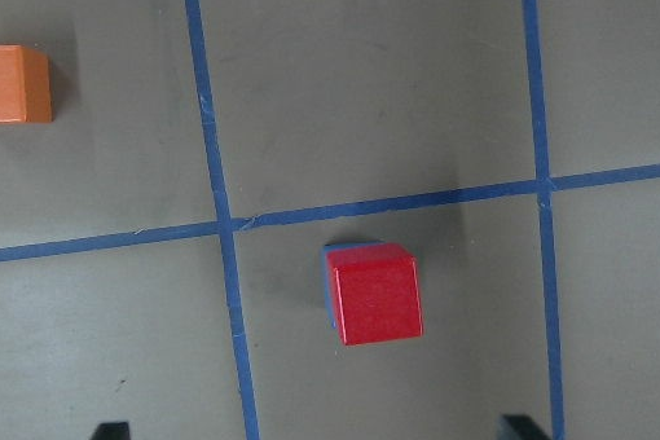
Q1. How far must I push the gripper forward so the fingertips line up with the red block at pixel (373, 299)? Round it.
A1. 20 centimetres.

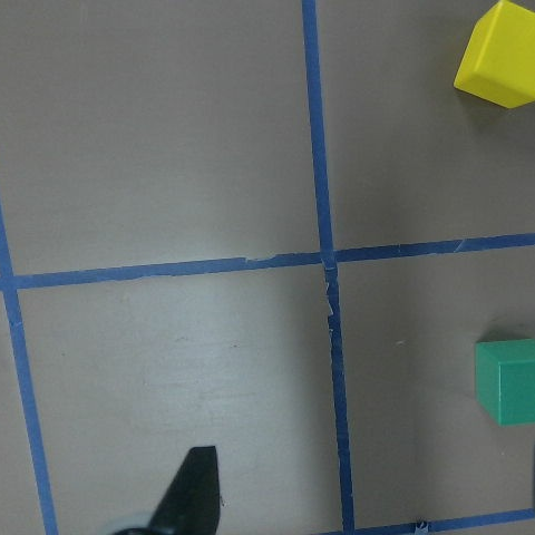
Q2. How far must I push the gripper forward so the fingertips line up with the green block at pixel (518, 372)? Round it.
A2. 21 centimetres.

